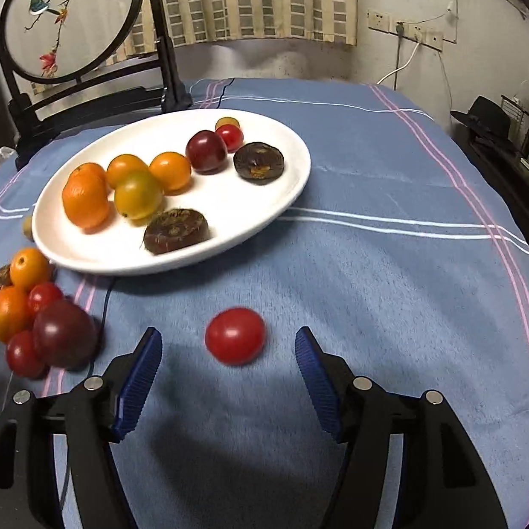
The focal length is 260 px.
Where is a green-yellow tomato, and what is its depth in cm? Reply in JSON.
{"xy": [137, 194], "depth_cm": 17.7}
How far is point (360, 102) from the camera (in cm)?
36.6
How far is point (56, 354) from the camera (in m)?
0.11
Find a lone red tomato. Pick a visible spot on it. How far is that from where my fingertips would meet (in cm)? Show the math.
Where the fingertips would meet: at (231, 337), depth ~ 12.9 cm
Lone red tomato: at (235, 336), depth ~ 11.8 cm
Forward = object depth - fingertip depth = 11.8 - 12.9 = -1.1 cm
Right of the fingertips ~ 0.2 cm
Down from the fingertips ~ -0.3 cm
Total distance = sqrt(forward**2 + right**2 + down**2) = sqrt((-1.1)**2 + 0.2**2 + (-0.3)**2) = 1.2 cm
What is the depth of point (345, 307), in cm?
14.1
